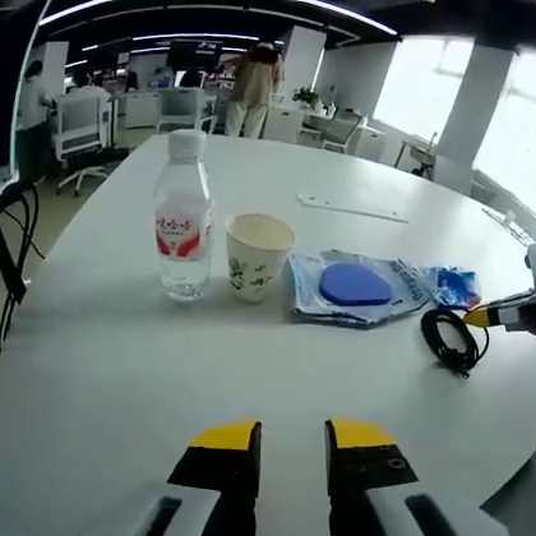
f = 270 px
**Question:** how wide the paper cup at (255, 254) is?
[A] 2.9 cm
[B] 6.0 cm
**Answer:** B

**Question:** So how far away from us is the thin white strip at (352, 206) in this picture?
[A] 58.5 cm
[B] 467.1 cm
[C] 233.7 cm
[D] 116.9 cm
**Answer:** A

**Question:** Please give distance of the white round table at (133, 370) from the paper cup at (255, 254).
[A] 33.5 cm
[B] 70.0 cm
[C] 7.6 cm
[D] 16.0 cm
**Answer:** D

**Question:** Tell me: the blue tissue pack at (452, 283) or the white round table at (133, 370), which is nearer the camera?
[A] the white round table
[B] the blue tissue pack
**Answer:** A

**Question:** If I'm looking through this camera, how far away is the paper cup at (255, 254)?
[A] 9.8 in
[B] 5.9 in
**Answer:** A

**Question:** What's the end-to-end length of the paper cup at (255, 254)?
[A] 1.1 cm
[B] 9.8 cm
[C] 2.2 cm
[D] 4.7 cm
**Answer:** B

